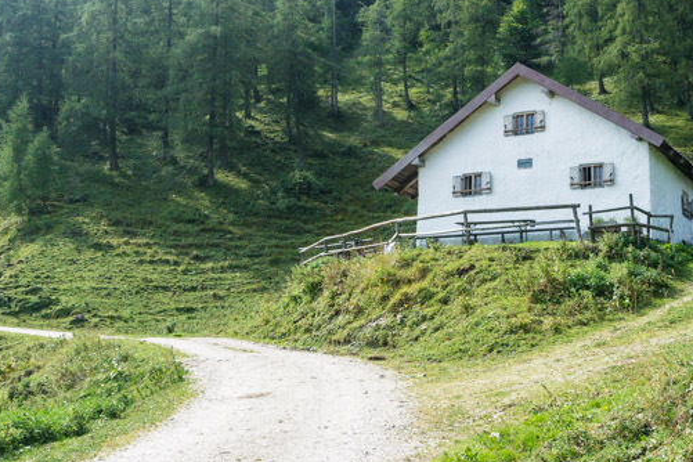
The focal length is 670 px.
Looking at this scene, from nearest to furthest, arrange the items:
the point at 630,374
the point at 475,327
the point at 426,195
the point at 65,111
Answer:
the point at 630,374 < the point at 475,327 < the point at 426,195 < the point at 65,111

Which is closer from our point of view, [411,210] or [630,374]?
[630,374]

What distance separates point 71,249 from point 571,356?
35.2 meters

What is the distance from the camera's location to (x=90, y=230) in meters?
44.2

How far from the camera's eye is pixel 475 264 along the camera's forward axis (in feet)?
67.1

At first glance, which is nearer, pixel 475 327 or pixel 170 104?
pixel 475 327

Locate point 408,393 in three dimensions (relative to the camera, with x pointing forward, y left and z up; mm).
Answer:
(13215, -1230, -3185)

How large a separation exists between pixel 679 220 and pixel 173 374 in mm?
19711

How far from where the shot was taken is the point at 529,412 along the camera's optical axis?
32.3 ft

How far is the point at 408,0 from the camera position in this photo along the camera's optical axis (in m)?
69.2

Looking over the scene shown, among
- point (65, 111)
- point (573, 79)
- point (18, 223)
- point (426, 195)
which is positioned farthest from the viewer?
point (573, 79)

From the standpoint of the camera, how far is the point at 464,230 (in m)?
23.3

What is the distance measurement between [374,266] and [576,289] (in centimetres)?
705

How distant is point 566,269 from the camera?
1841 cm

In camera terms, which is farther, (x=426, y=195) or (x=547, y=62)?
(x=547, y=62)

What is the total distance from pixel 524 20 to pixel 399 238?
60.1 metres

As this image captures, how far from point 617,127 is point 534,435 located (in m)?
18.3

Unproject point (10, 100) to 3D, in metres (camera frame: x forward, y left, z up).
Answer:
(59.11, 29.62, 11.57)

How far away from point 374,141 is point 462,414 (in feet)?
171

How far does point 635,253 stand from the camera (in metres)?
19.3

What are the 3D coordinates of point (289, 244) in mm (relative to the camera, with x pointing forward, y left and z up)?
(43280, 3650, -822)

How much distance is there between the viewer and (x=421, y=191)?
92.6 ft

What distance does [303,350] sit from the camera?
69.1ft
